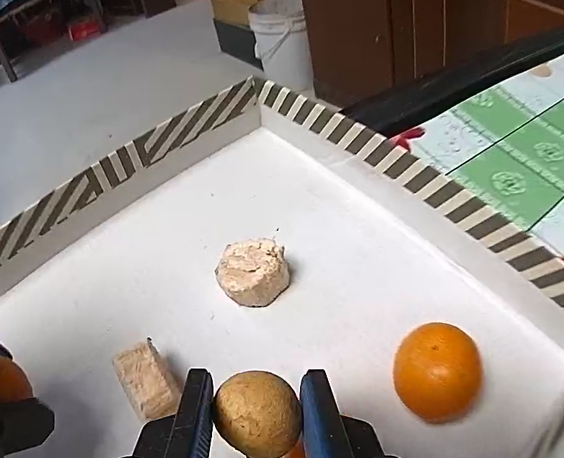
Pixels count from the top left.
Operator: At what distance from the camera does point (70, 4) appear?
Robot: Around 3164 mm
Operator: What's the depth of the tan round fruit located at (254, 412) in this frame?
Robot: Around 104 mm
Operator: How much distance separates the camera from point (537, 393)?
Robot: Around 147 mm
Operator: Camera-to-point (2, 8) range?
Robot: Around 2616 mm
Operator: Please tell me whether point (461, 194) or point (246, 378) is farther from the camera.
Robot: Point (461, 194)
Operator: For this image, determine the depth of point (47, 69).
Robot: Around 2871 mm
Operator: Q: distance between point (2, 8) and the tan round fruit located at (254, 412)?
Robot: Around 3728 mm
